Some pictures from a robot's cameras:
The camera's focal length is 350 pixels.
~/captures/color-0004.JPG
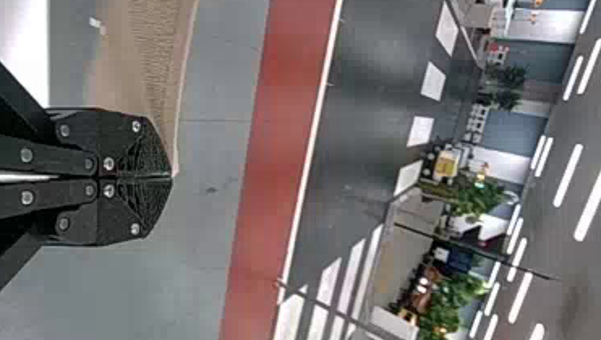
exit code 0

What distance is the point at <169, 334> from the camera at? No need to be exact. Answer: 7 feet.
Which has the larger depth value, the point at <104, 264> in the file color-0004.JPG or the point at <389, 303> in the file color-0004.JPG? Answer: The more distant is the point at <389, 303> in the file color-0004.JPG.
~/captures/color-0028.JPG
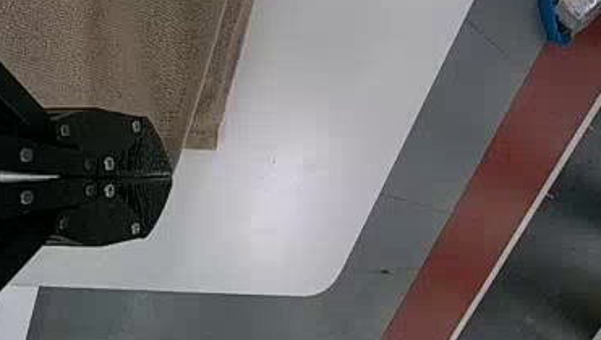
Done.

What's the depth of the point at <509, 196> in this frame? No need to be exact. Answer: The point at <509, 196> sits about 7 feet away.
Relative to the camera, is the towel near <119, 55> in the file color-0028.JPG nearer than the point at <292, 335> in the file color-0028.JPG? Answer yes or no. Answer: Yes
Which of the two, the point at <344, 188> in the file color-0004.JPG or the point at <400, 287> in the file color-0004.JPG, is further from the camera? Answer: the point at <400, 287> in the file color-0004.JPG
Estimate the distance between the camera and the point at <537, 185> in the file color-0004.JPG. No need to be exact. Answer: Roughly 33 feet from the viewpoint.
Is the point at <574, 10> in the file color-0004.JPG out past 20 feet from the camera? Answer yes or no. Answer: Yes
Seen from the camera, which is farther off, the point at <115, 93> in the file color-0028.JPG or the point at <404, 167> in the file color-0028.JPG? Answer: The point at <404, 167> in the file color-0028.JPG is more distant.
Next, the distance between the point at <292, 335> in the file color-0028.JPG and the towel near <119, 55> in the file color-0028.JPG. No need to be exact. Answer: About 6 feet.
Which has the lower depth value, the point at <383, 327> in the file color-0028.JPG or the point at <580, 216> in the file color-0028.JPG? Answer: That's the point at <383, 327> in the file color-0028.JPG.
